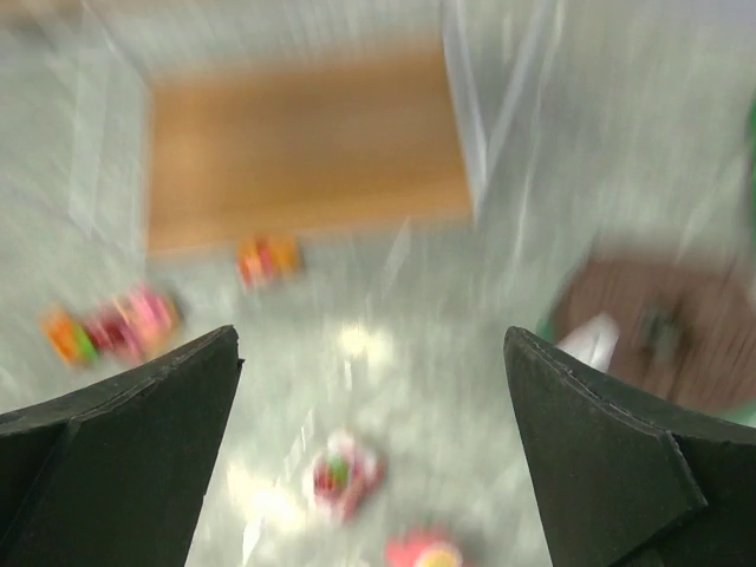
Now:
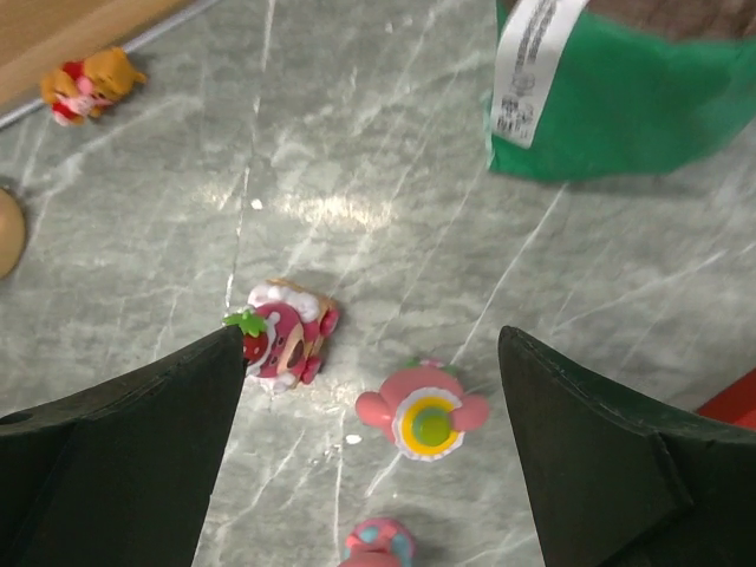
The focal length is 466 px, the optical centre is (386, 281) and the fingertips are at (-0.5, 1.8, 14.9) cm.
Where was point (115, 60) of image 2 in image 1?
[287, 246]
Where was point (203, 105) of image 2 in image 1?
[333, 293]
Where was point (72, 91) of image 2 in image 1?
[255, 258]
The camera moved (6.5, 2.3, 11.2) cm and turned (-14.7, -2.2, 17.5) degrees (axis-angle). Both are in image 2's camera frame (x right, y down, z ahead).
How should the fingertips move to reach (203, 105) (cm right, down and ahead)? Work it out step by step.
Match in image 1: (333, 293)
Lens distortion: small
With the camera's turn undone = (333, 293) rotated by (14.7, 2.2, -17.5) degrees = (338, 187)
Shift in x = 338 - 203 = 135 px
Pixels from centre = 338 - 386 = -48 px
Depth = (focal length · move right - pixels from centre · move ahead) / shift = (466 · 6.5 - (-48) · 11.2) / 135 = (3029 - (-537.6)) / 135 = 3566.6 / 135 = 26.4 cm
Right of the camera = (x - centre x) · depth / focal length = (203 - 386) · 26.4 / 466 = -10.4 cm
Down from the camera = (y - centre y) · depth / focal length = (105 - 281) · 26.4 / 466 = -10.0 cm
Offset = (right, down, depth) - fingertips = (-10.4, -10.0, 26.4) - (-0.5, 1.8, 14.9) = (-9.9, -11.8, 11.5) cm
Between the fingers? no
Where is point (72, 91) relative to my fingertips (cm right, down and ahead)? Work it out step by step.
Match in image 1: (255, 258)
Lens distortion: small
With the camera's turn undone = (255, 258) rotated by (14.7, 2.2, -17.5) degrees = (250, 177)
Shift in x = 250 - 72 = 178 px
Pixels from centre = 250 - 386 = -136 px
Depth = (focal length · move right - pixels from centre · move ahead) / shift = (466 · 6.5 - (-136) · 11.2) / 178 = (3029 - (-1523.2)) / 178 = 4552.2 / 178 = 25.6 cm
Right of the camera ≈ -17.5 cm
Down from the camera ≈ -10.6 cm
Offset = (right, down, depth) - fingertips = (-17.5, -10.6, 25.6) - (-0.5, 1.8, 14.9) = (-17.0, -12.4, 10.7) cm
Between the fingers? no
